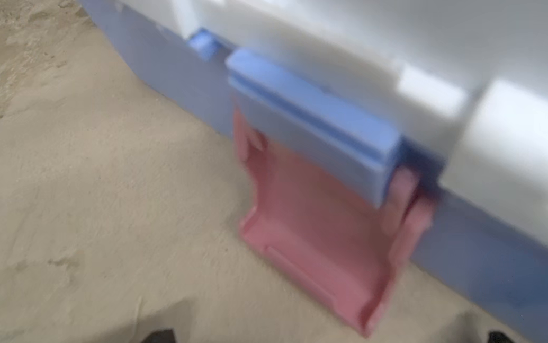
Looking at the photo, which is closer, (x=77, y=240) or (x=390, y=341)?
(x=390, y=341)

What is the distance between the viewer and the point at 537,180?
4.1cm

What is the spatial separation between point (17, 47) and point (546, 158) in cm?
23.4

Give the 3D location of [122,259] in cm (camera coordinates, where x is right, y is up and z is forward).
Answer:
(-5.0, -2.7, 13.2)

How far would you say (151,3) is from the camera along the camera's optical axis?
0.073 metres

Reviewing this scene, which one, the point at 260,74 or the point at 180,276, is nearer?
the point at 260,74

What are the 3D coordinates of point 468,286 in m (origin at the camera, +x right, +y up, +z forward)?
(0.053, -0.029, 0.091)

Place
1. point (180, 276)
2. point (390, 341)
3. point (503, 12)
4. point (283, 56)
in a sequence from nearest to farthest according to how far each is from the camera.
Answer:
point (503, 12)
point (283, 56)
point (390, 341)
point (180, 276)

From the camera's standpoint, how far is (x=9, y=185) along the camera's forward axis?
0.158m

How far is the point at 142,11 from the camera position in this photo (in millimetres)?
77

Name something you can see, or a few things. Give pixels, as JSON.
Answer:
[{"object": "pink latch", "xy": [321, 228]}]

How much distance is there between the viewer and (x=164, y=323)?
119mm

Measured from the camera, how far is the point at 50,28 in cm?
20.2

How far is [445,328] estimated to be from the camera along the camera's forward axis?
0.324ft

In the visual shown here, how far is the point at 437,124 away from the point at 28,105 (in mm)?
186

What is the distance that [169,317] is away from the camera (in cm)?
11.9

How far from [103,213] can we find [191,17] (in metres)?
0.094

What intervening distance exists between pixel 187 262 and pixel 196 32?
0.250 ft
